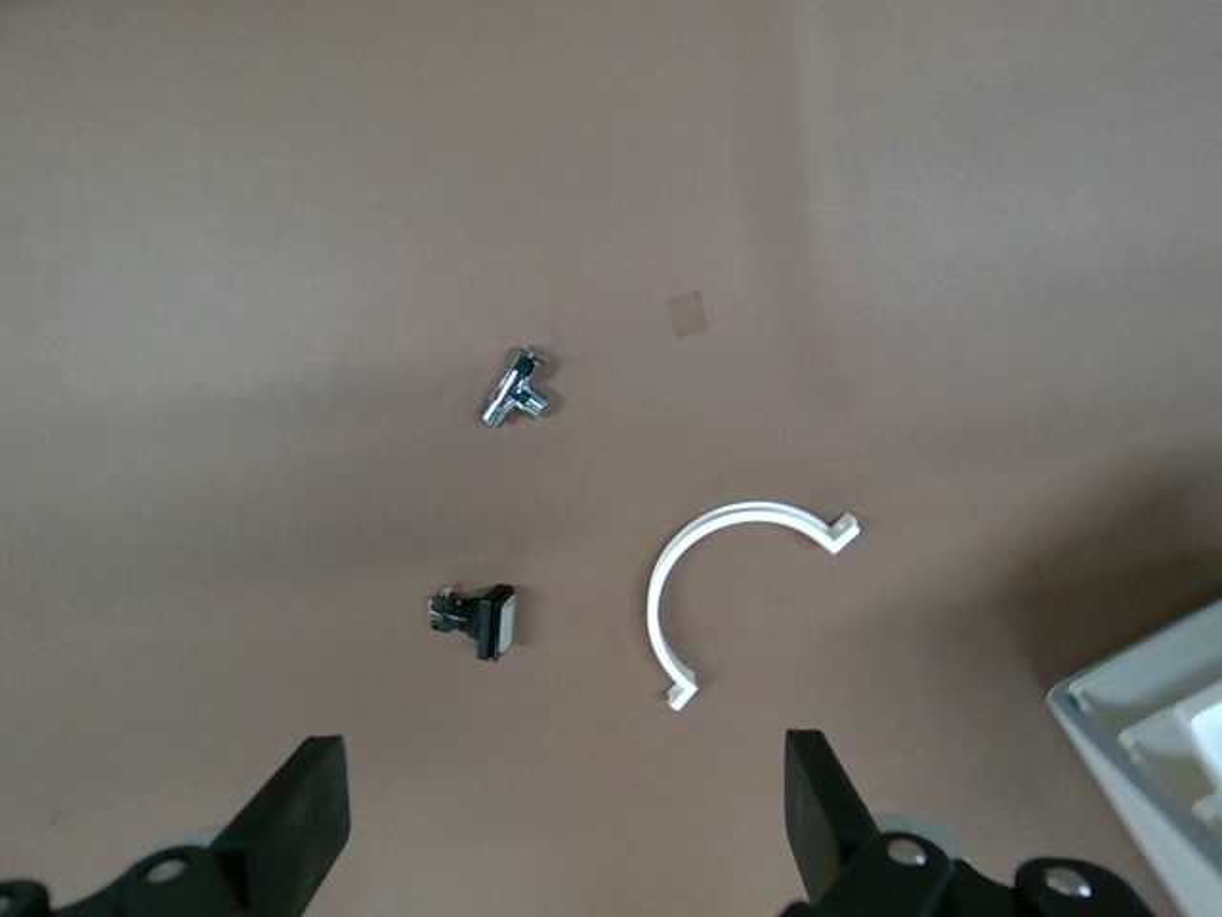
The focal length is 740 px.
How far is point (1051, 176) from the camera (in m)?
0.49
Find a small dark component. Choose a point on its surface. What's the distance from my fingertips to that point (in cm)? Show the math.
Where the fingertips would meet: at (570, 746), depth ≈ 16.4 cm
Small dark component: at (482, 616), depth ≈ 55.7 cm
Ahead = object depth - fingertip depth = 55.7 - 16.4 = 39.3 cm
Right of the fingertips ≈ -9.1 cm
Down from the fingertips ≈ 5.0 cm
Straight-line distance = sqrt(ahead^2 + right^2 + down^2) = sqrt(39.3^2 + (-9.1)^2 + 5.0^2) = 40.6 cm
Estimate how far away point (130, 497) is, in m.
0.57
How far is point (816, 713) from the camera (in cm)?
58.7
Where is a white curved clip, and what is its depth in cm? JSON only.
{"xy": [833, 535], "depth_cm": 53.8}
